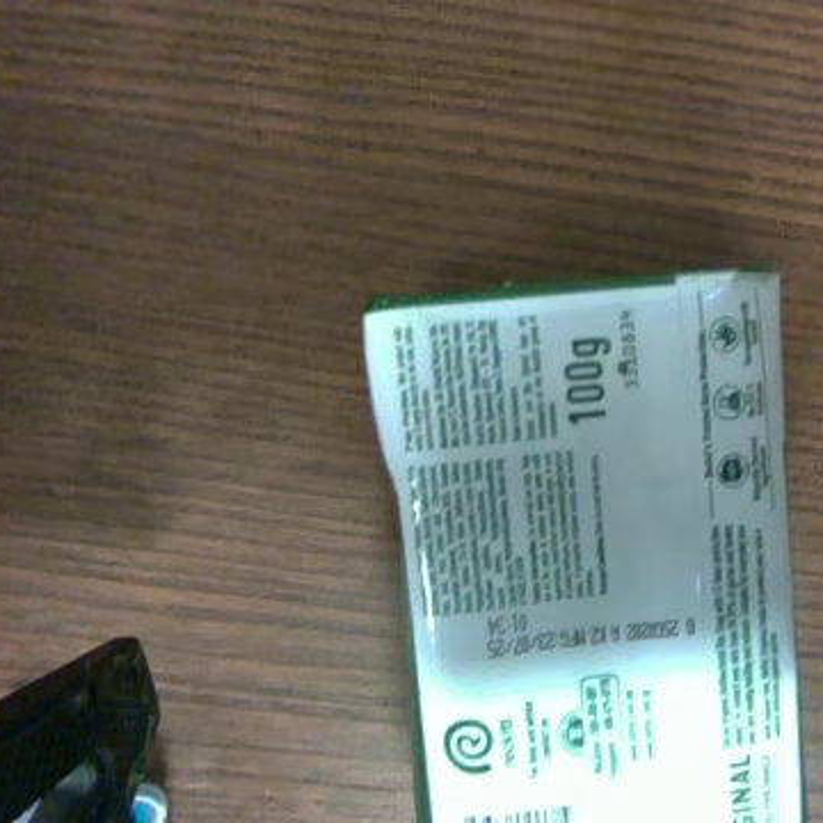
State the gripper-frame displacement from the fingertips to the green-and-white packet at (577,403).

0.8 cm to the right, 3.2 cm up and 1.6 cm forward to reach the green-and-white packet.

